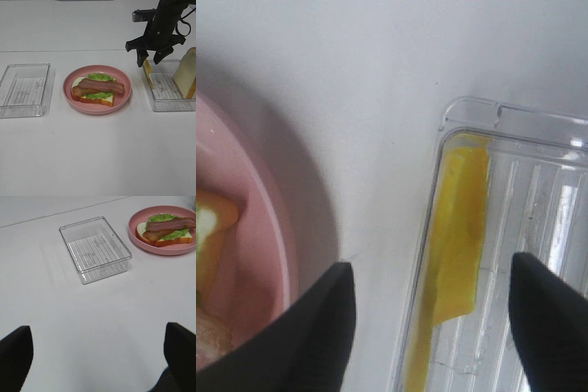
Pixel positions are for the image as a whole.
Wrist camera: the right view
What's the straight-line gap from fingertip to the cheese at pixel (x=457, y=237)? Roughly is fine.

about 56mm

